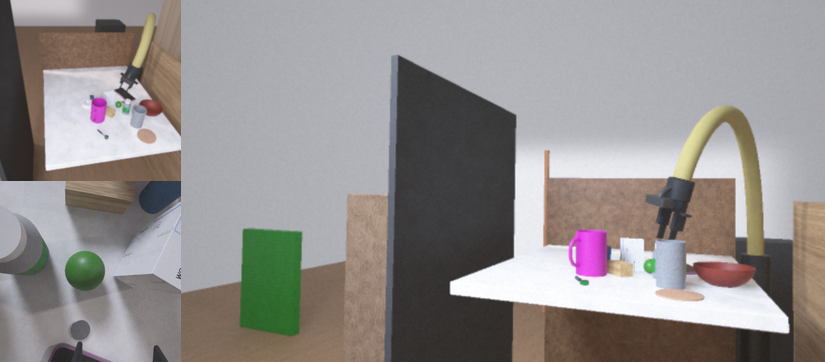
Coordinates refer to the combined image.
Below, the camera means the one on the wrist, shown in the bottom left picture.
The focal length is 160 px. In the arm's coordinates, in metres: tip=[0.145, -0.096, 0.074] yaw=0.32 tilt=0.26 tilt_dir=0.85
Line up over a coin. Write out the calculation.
Coin: pixel (80, 330)
Going straight down, the gripper lands at: (94, 323)
Offset right in the image: about -0.015 m
Offset up in the image: about -0.006 m
Image right, in the arm's axes = (cos(yaw), sin(yaw)) = (cos(0.32), sin(0.32)) = (0.949, 0.315)
Image up, in the arm's axes = (-sin(yaw), cos(yaw)) = (-0.315, 0.949)
Move = offset right * image right + offset up * image up = -0.015 * (0.949, 0.315) + (-0.006) * (-0.315, 0.949) = (-0.012, -0.010) m
Target = tip + move = (0.145, -0.096) + (-0.012, -0.010) = (0.133, -0.106) m
Length of the move = sqrt((-0.012)^2 + (-0.010)^2) = 0.016 m
Lined up before the move (within 0.02 m)? 0.016 < 0.02, so yes
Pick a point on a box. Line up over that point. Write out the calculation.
Box: pixel (168, 249)
Going straight down, the gripper lands at: (94, 323)
Offset right in the image: about 0.032 m
Offset up in the image: about 0.071 m
Image right, in the arm's axes = (cos(yaw), sin(yaw)) = (cos(0.32), sin(0.32)) = (0.949, 0.315)
Image up, in the arm's axes = (-sin(yaw), cos(yaw)) = (-0.315, 0.949)
Move = offset right * image right + offset up * image up = 0.032 * (0.949, 0.315) + 0.071 * (-0.315, 0.949) = (0.008, 0.077) m
Target = tip + move = (0.145, -0.096) + (0.008, 0.077) = (0.153, -0.019) m
Length of the move = sqrt(0.008^2 + 0.077^2) = 0.077 m
Lined up before the move (within 0.02 m)? 0.077 >= 0.02, so no
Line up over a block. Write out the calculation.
Block: pixel (100, 195)
Going straight down, the gripper lands at: (94, 323)
Offset right in the image: about -0.005 m (measured in the arm's xy plane; from this camera angle, the point appears right of the landing spot)
Offset up in the image: about 0.129 m
Image right, in the arm's axes = (cos(yaw), sin(yaw)) = (cos(0.32), sin(0.32)) = (0.949, 0.315)
Image up, in the arm's axes = (-sin(yaw), cos(yaw)) = (-0.315, 0.949)
Move = offset right * image right + offset up * image up = -0.005 * (0.949, 0.315) + 0.129 * (-0.315, 0.949) = (-0.045, 0.121) m
Target = tip + move = (0.145, -0.096) + (-0.045, 0.121) = (0.100, 0.025) m
Length of the move = sqrt((-0.045)^2 + 0.121^2) = 0.129 m
Lined up before the move (within 0.02 m)? 0.129 >= 0.02, so no
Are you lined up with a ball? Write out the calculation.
Ball: pixel (85, 271)
Going straight down, the gripper lands at: (94, 323)
Offset right in the image: about -0.017 m
Offset up in the image: about 0.056 m
Image right, in the arm's axes = (cos(yaw), sin(yaw)) = (cos(0.32), sin(0.32)) = (0.949, 0.315)
Image up, in the arm's axes = (-sin(yaw), cos(yaw)) = (-0.315, 0.949)
Move = offset right * image right + offset up * image up = -0.017 * (0.949, 0.315) + 0.056 * (-0.315, 0.949) = (-0.034, 0.048) m
Target = tip + move = (0.145, -0.096) + (-0.034, 0.048) = (0.111, -0.048) m
Length of the move = sqrt((-0.034)^2 + 0.048^2) = 0.059 m
Lined up (within 0.02 m)? 0.059 >= 0.02, so no
